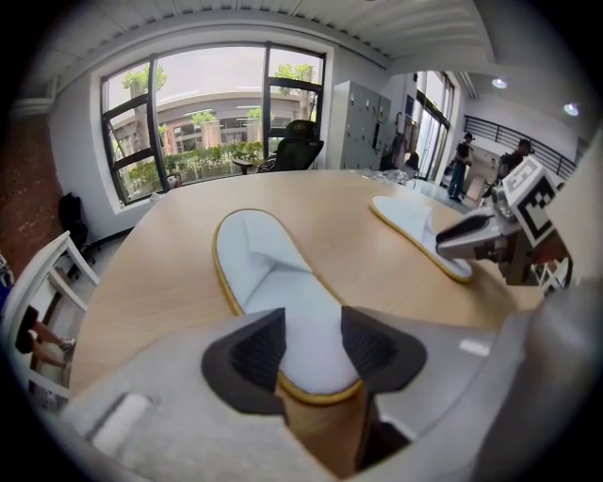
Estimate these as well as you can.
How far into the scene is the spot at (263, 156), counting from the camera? 76.4 inches
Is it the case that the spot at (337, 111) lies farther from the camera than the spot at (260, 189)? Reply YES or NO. YES
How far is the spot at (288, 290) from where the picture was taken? 4.5 inches
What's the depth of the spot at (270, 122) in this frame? 67.0 inches
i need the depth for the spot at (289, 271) 5.0 inches
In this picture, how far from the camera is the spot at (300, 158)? 39.5 inches
